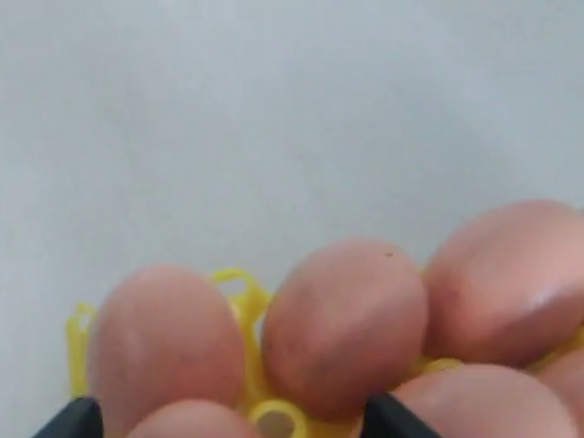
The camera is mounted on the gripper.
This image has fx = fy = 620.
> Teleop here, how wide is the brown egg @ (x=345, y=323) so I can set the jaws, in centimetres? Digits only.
4.1
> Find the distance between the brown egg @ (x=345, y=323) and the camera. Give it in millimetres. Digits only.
159
